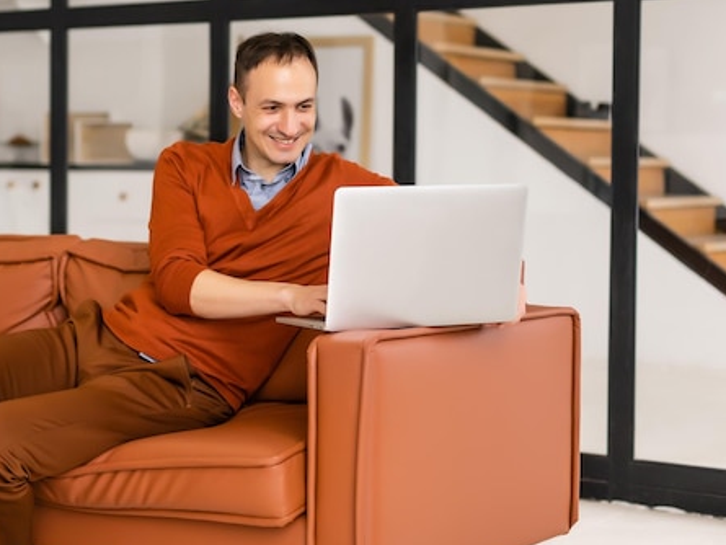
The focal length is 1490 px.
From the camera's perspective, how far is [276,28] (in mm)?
4738

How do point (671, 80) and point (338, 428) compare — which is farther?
point (671, 80)

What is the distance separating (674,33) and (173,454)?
208cm

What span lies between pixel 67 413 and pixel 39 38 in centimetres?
278

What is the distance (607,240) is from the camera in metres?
4.19

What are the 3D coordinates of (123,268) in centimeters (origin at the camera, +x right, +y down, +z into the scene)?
(-57, -1, 350)

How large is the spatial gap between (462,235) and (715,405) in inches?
67.6

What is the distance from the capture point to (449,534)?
2.69 meters

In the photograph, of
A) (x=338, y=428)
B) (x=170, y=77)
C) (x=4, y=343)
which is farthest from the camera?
(x=170, y=77)

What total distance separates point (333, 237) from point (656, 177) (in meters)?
1.84

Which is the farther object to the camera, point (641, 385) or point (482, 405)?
point (641, 385)

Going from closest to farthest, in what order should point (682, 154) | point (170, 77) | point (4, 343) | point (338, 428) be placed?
point (338, 428) → point (4, 343) → point (682, 154) → point (170, 77)

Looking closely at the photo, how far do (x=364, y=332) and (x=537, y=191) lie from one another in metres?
1.86

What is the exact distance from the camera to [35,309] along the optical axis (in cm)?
362

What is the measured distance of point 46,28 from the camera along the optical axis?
520cm

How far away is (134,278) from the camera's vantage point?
3.48m

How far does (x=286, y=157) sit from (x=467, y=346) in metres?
0.58

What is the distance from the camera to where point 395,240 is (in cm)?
254

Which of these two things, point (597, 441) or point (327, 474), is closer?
point (327, 474)

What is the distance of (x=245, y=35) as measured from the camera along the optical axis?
15.7 ft

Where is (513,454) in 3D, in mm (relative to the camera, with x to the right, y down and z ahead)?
(287, 348, 2859)

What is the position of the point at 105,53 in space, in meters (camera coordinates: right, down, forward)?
(-0.89, -0.76, 5.09)

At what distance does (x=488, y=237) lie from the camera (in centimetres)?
264
